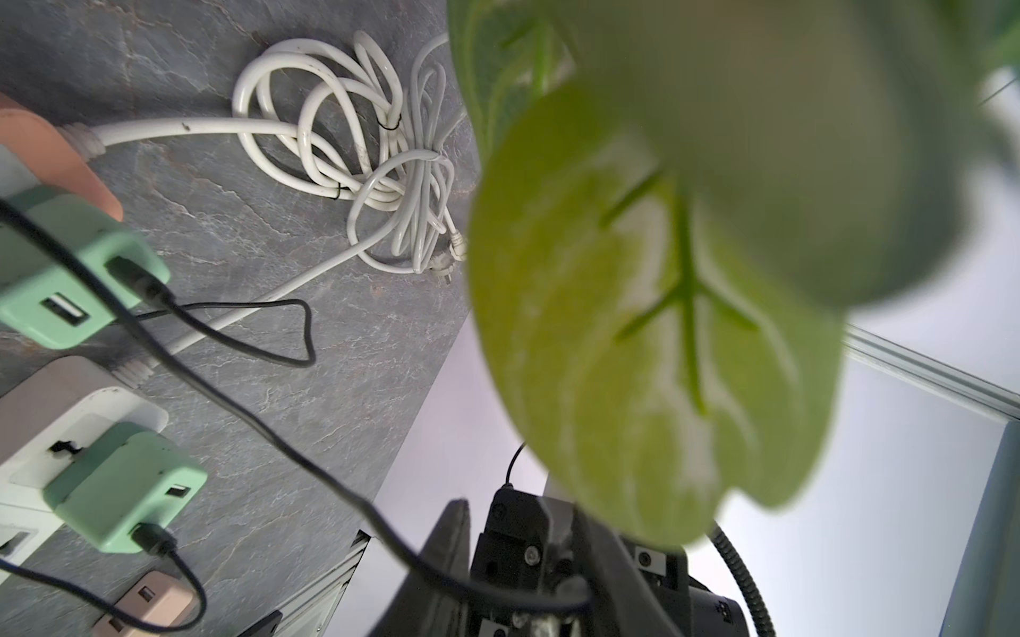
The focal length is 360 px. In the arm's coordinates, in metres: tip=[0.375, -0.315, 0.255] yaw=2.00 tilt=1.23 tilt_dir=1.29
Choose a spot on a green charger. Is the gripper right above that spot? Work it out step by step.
Green charger: pixel (129, 481)
Spot straight below the gripper: (142, 306)
Gap right in the picture ≈ -0.068 m
Gap up in the picture ≈ -0.078 m
Picture right, in the arm's axes = (cos(yaw), sin(yaw)) = (cos(2.00), sin(2.00)) = (-0.416, 0.909)
Picture up, in the arm's axes = (-sin(yaw), cos(yaw)) = (-0.909, -0.416)
Move = gap right * picture right + gap up * picture up = -0.068 * (-0.416, 0.909) + (-0.078) * (-0.909, -0.416) = (0.099, -0.029) m
Goal = tip + move = (0.375, -0.315) + (0.099, -0.029) = (0.474, -0.344) m
Length of the move = sqrt(0.099^2 + (-0.029)^2) = 0.103 m
Lined up (within 0.02 m)? 0.103 >= 0.02, so no
